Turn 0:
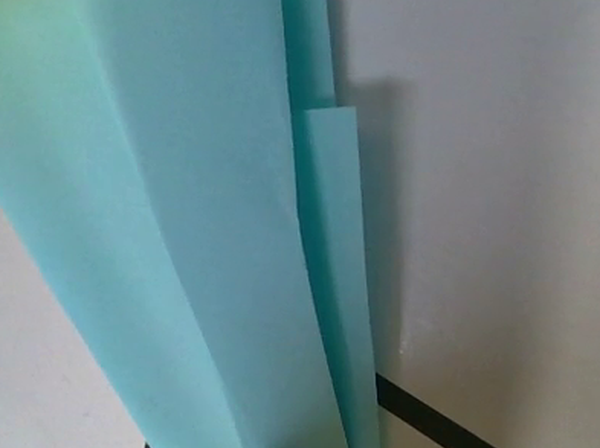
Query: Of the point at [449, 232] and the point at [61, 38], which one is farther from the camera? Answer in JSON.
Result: {"estimate": "point at [61, 38]"}
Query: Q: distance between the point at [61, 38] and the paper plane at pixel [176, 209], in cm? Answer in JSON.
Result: {"estimate_cm": 3.9}
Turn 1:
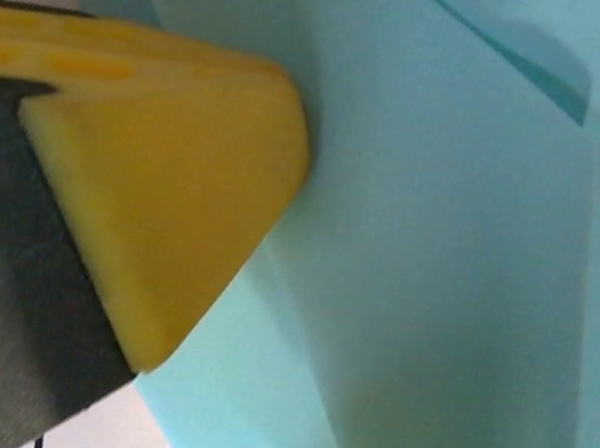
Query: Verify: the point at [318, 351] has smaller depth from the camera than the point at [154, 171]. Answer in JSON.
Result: {"estimate": false}
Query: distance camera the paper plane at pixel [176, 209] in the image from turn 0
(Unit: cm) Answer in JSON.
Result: {"estimate_cm": 8.9}
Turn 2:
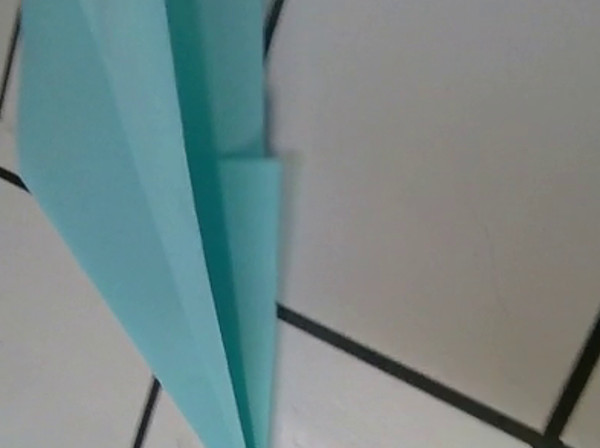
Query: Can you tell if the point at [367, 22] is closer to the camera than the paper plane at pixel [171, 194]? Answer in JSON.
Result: {"estimate": true}
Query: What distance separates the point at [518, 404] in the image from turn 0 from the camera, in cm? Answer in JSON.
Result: {"estimate_cm": 6.8}
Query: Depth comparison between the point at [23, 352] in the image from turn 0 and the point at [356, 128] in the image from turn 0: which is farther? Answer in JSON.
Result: {"estimate": "point at [23, 352] in the image from turn 0"}
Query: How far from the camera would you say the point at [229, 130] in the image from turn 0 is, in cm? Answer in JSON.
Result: {"estimate_cm": 8.1}
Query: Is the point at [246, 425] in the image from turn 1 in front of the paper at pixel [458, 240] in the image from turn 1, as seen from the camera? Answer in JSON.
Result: {"estimate": false}
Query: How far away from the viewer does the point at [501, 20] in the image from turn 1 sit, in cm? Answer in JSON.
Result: {"estimate_cm": 7.5}
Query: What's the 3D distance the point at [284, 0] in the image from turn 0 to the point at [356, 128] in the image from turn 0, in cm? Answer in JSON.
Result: {"estimate_cm": 1.8}
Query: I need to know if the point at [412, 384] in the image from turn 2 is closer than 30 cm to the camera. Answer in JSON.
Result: {"estimate": true}
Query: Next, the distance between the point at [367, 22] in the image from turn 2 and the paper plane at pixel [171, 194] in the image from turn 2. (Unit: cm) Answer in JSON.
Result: {"estimate_cm": 7.1}
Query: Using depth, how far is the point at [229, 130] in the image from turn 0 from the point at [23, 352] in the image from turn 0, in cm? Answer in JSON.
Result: {"estimate_cm": 8.7}
